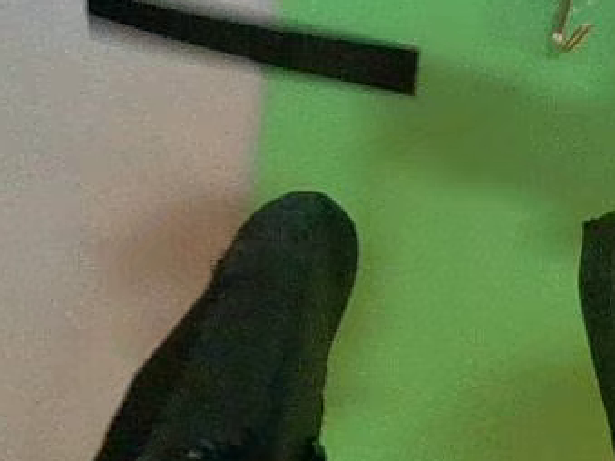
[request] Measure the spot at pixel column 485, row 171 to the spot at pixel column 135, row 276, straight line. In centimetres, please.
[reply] 13.5 cm.
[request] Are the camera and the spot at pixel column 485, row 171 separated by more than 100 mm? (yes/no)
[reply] Yes.
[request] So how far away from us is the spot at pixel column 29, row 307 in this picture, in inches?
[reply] 11.7 in.
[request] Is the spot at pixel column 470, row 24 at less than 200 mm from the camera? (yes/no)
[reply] No.
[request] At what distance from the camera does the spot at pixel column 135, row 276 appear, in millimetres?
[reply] 289 mm.
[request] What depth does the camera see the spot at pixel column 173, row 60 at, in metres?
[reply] 0.256 m.
